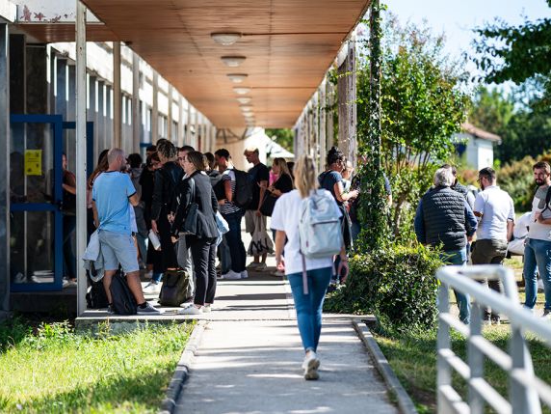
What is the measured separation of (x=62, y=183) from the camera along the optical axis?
14.4 m

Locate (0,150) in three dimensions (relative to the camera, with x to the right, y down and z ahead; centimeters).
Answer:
(-360, -74, 1417)

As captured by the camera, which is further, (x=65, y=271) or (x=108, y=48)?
(x=108, y=48)

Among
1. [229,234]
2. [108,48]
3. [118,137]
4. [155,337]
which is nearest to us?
[155,337]

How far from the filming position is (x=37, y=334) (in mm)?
12717

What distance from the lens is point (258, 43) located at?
16624mm

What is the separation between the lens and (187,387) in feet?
26.9

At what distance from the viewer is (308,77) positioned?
21987 millimetres

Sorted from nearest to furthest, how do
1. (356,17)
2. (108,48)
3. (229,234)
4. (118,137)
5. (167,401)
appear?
1. (167,401)
2. (356,17)
3. (229,234)
4. (118,137)
5. (108,48)

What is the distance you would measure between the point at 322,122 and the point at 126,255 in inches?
458

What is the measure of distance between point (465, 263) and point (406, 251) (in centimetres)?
78

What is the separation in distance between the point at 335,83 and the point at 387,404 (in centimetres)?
1392

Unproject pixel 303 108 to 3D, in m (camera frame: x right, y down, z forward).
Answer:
(0.87, -2.99, 32.97)

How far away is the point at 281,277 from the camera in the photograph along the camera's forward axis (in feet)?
55.4

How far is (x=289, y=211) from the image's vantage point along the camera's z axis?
27.8 feet

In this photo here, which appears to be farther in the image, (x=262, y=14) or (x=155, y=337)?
(x=262, y=14)

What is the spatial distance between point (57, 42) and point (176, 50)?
1.90 meters

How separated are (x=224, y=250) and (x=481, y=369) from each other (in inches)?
449

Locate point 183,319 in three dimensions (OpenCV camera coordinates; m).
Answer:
(-0.98, 1.20, 11.50)

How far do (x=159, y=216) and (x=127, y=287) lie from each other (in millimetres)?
1670

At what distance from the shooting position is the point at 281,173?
16766 mm

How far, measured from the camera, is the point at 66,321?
12.7 meters

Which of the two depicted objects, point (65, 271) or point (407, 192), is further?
point (407, 192)
